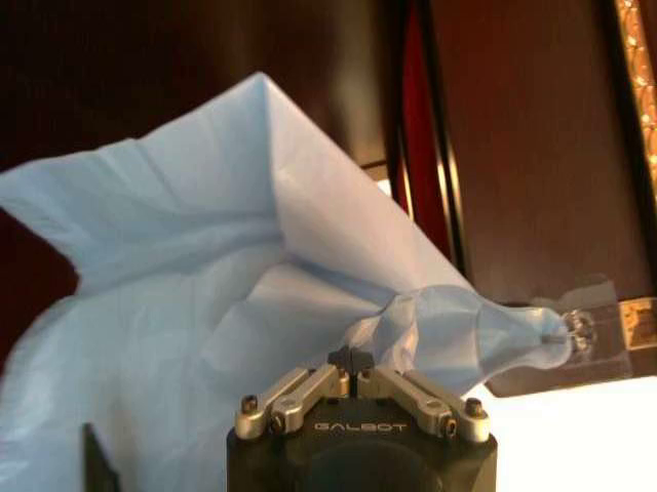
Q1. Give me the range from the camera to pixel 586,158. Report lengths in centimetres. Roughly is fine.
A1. Roughly 26 centimetres.

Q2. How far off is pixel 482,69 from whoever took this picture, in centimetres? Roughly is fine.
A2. Roughly 27 centimetres from the viewpoint.

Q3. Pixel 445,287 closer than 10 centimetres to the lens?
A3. No

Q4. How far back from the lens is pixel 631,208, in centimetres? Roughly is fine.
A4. I'd say 25 centimetres.

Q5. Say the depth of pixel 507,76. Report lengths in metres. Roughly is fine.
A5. Depth: 0.27 metres.

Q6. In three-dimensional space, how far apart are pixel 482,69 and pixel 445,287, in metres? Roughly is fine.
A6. Approximately 0.14 metres.

